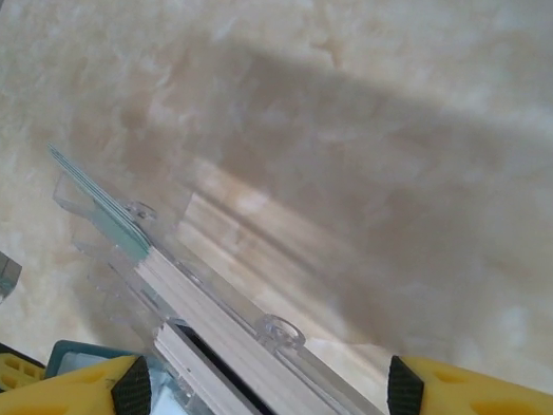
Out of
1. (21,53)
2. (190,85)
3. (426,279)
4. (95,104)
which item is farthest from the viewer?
(21,53)

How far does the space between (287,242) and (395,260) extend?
6.6 centimetres

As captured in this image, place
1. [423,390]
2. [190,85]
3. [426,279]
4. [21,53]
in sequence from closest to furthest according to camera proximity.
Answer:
1. [423,390]
2. [426,279]
3. [190,85]
4. [21,53]

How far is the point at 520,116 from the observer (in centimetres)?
19.9

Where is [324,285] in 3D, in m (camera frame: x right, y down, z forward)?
(0.027, 0.044, 0.235)

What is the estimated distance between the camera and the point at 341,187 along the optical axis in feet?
0.79

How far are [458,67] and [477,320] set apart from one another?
0.13 metres

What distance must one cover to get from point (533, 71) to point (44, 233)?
408 millimetres

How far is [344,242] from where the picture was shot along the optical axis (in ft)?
0.77

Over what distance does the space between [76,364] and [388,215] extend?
21.3 centimetres

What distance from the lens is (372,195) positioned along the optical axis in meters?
0.23

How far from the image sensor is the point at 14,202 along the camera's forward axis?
1.432ft

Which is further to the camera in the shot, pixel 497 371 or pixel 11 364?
pixel 11 364

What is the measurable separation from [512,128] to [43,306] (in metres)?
0.39

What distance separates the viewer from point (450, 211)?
0.682 feet

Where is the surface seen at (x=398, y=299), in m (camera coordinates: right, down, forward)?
(0.063, 0.047, 0.213)

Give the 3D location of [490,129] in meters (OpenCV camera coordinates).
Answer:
(0.104, -0.038, 0.205)

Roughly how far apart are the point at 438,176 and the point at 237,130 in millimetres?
138

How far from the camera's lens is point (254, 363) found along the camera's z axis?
124mm

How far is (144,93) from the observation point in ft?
1.15

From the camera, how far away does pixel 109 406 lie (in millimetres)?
72

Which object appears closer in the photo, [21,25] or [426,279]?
[426,279]

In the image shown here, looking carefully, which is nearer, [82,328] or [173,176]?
[173,176]
